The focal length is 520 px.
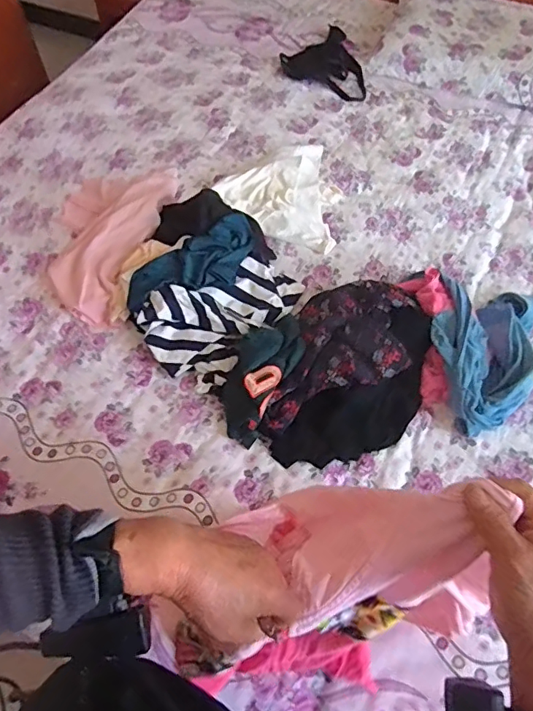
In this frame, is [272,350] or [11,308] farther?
[11,308]

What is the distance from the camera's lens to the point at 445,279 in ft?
3.472

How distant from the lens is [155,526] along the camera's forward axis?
37.0 centimetres

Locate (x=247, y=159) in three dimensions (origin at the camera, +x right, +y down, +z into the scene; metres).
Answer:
(-0.053, -0.535, 1.418)

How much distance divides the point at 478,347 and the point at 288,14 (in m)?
1.527

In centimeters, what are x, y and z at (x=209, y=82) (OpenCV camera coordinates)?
(-18.0, -85.6, 163.2)

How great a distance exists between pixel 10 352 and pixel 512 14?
70.28 inches

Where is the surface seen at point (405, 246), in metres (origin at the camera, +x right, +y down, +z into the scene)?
(0.333, -0.261, 1.245)

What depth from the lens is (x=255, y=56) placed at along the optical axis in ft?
5.520

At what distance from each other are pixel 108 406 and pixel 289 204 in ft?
2.096

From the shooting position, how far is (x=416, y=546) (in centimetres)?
40.3

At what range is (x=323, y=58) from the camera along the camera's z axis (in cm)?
169.2

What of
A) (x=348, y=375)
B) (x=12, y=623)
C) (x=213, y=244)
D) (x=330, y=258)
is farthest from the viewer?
(x=330, y=258)

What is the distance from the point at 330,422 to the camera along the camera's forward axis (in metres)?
0.956

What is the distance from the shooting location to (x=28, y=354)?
3.533ft

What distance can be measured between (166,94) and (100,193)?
0.471 metres

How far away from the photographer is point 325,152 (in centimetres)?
142.7

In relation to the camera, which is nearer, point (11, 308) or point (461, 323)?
point (461, 323)

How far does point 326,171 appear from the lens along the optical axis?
1377 millimetres

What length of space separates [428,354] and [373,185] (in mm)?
568

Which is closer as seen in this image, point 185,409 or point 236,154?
point 185,409

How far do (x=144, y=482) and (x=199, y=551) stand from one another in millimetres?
583

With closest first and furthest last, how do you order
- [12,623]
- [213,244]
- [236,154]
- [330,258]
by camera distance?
[12,623] → [213,244] → [330,258] → [236,154]
